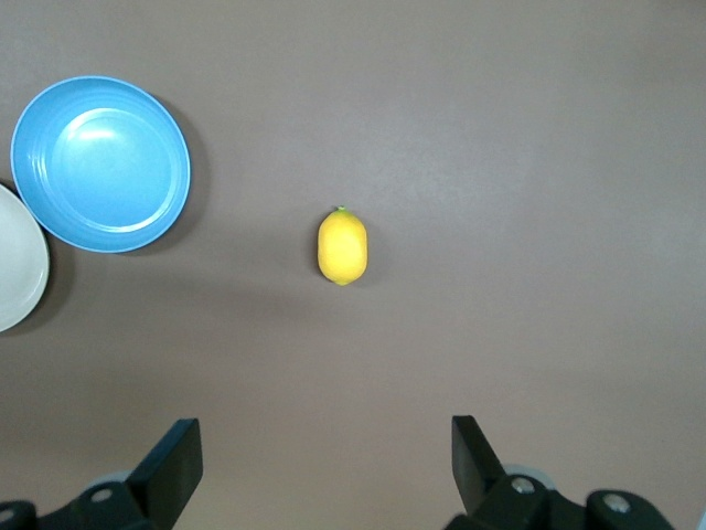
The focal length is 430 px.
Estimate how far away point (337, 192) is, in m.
0.53
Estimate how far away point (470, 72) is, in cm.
51.8
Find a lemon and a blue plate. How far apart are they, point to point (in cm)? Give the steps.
Lemon: pixel (342, 231), depth ≈ 48.5 cm
Blue plate: pixel (102, 168), depth ≈ 50.3 cm
Difference across the image ≈ 29.7 cm
Depth difference = 50.3 − 48.5 = 1.8 cm
Straight-line distance = √(difference across the image² + depth difference²) = √(29.7² + 1.8²) = 29.8 cm
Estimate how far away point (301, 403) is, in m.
0.57
